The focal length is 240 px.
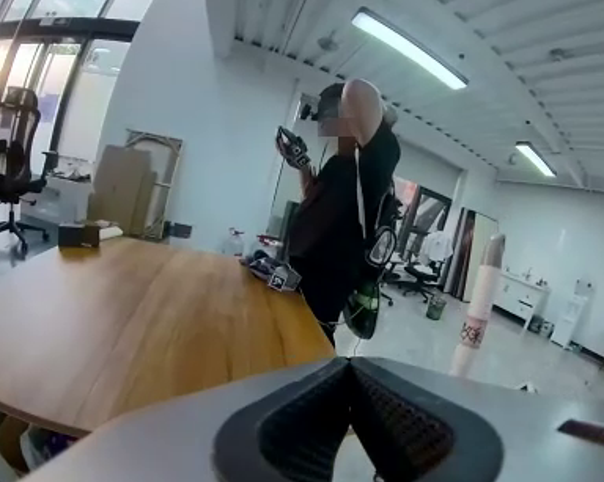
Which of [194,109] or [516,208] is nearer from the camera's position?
[194,109]

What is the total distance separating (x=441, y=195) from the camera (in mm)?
4126

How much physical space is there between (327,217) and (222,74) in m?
2.94

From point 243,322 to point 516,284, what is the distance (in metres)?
5.01

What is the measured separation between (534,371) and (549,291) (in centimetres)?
214.0

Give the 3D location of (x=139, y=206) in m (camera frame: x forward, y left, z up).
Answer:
(2.543, 1.873, 0.392)

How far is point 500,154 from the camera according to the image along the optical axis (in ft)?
10.79

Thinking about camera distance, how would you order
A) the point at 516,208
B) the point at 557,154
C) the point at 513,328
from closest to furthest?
the point at 557,154, the point at 513,328, the point at 516,208

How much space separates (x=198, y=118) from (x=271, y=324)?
9.839 feet

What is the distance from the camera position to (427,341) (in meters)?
2.34

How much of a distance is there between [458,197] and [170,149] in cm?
496.6

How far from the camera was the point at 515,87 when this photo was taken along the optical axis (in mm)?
1600

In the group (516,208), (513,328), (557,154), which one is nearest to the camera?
(557,154)

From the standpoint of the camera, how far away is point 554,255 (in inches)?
113.00

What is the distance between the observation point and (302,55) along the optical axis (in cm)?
270.1

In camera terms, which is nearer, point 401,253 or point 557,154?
point 557,154

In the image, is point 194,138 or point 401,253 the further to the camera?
point 401,253

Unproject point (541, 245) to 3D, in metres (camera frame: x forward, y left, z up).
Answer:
(3.110, -4.495, -0.071)

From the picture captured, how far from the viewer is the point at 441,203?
13.846 ft

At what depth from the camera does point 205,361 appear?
473 mm

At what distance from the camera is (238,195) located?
123.38 inches

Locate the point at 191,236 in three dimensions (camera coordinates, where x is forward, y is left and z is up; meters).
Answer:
(3.061, 1.451, 0.063)

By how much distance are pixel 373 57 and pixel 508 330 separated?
4617 mm
